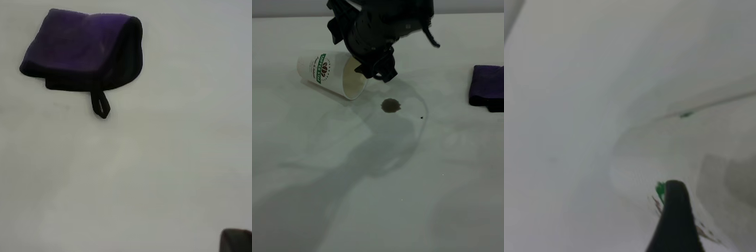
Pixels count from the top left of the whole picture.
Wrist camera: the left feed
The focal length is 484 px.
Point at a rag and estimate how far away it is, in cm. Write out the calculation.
Location: (82, 51)
Endpoints: (41, 25), (135, 77)
Apparent span = √((135 − 41)² + (77 − 25)²) = 107 px
Physical span ≈ 13.6 cm
Depth = focal length × physical span ÷ apparent span = 484 × 13.6 ÷ 107 = 61.5 cm
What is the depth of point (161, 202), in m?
0.494
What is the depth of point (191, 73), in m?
0.575
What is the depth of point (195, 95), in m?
0.560
